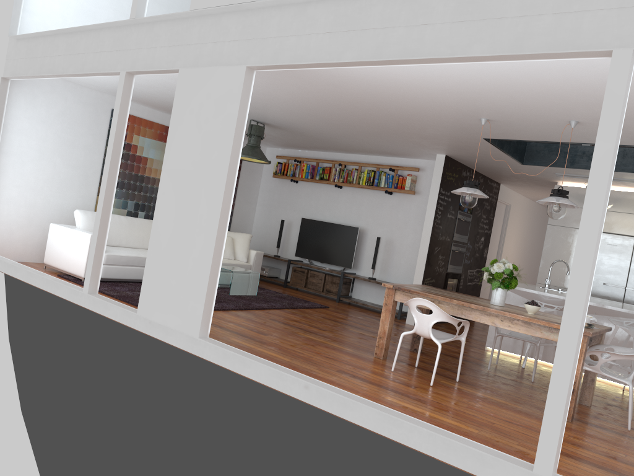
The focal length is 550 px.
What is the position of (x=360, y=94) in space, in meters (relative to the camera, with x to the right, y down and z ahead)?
(0.42, -1.40, 5.36)

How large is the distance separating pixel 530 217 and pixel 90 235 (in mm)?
8905

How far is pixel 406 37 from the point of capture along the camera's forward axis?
3.45m

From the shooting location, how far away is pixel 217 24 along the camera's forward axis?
452 centimetres

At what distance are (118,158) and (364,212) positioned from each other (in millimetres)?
4912

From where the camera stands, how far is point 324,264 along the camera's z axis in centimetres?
965

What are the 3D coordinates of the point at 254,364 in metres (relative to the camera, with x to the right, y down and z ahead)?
(-0.45, 0.91, 3.95)

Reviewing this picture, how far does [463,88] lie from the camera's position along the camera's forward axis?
15.0 feet

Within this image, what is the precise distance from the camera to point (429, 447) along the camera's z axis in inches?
123

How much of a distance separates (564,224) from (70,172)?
7.24m

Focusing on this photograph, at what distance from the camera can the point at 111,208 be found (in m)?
5.17

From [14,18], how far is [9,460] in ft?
18.2

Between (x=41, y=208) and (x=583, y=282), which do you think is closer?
(x=583, y=282)

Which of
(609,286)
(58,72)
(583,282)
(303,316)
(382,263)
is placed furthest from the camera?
(382,263)

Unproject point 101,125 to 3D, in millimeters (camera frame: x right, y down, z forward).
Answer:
(-3113, -1621, 7921)

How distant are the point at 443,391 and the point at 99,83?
5764mm

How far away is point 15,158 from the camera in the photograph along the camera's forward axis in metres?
7.06

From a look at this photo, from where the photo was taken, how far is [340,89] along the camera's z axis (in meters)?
5.31

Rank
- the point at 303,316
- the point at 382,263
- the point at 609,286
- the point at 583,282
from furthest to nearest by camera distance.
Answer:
the point at 382,263, the point at 609,286, the point at 303,316, the point at 583,282

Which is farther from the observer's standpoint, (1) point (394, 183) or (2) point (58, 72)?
(1) point (394, 183)

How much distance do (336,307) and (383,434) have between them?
5.07 metres

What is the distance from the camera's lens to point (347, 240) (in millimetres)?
9189

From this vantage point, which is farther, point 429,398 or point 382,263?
point 382,263
